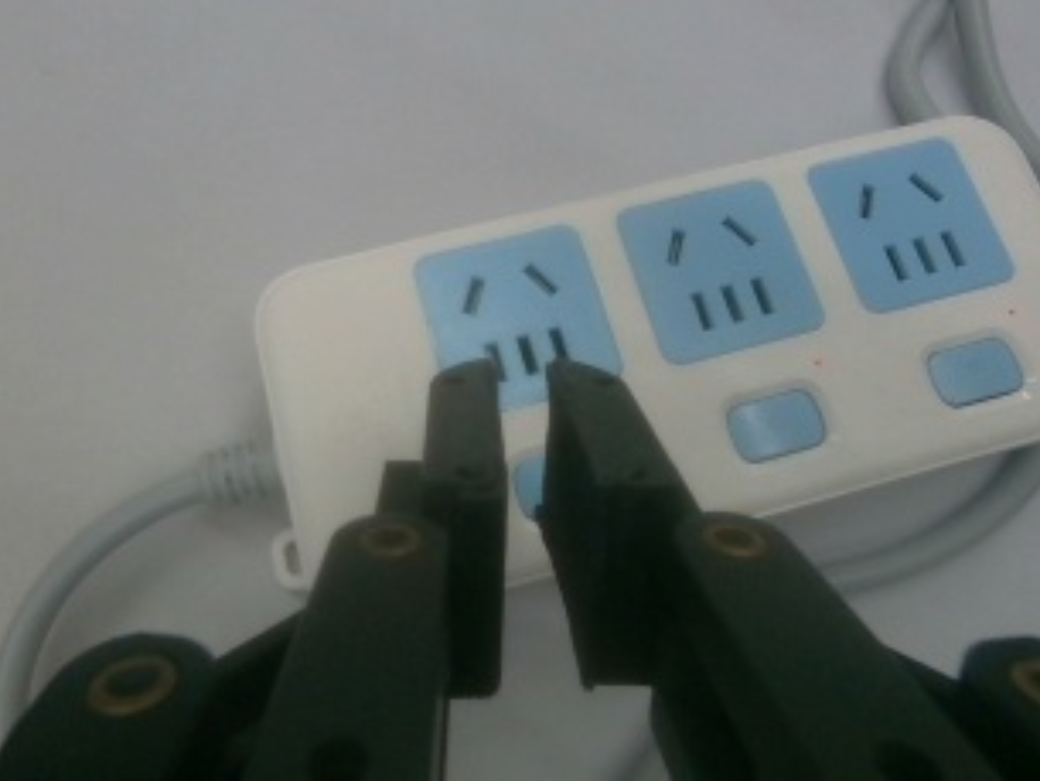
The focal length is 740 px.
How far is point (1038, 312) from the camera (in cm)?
14.6
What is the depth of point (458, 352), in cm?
14.2
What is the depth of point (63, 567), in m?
0.143
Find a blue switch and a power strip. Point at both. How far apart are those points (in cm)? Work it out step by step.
Blue switch: pixel (976, 373), depth ≈ 14.2 cm
Power strip: pixel (830, 298), depth ≈ 14.6 cm
Difference across the image ≈ 3.1 cm
Depth difference = 14.6 - 14.2 = 0.4 cm
Total distance = sqrt(difference across the image^2 + depth difference^2) = sqrt(3.1^2 + 0.4^2) = 3.1 cm
